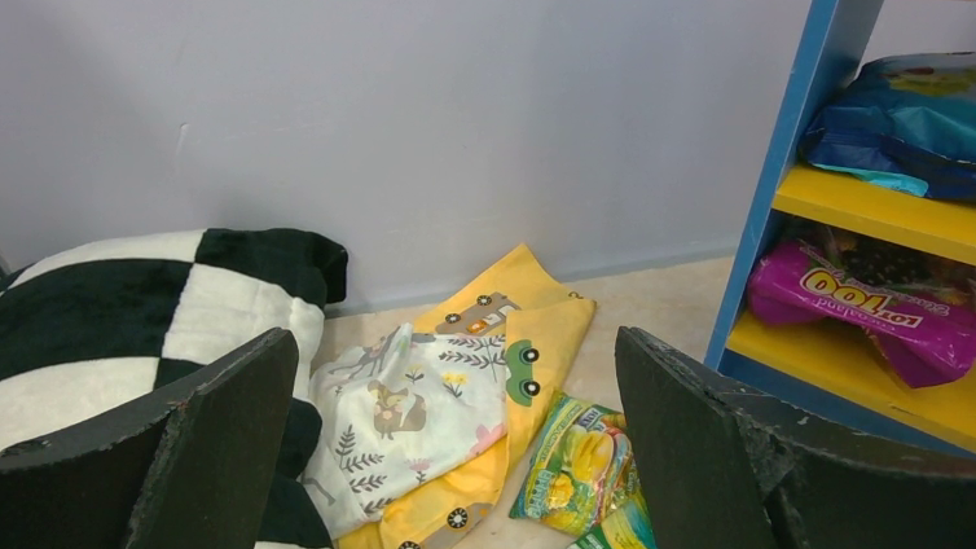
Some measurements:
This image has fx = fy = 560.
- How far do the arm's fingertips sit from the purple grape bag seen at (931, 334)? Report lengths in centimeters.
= 36.5
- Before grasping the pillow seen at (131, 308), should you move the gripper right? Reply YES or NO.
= NO
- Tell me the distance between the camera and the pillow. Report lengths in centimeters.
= 43.8
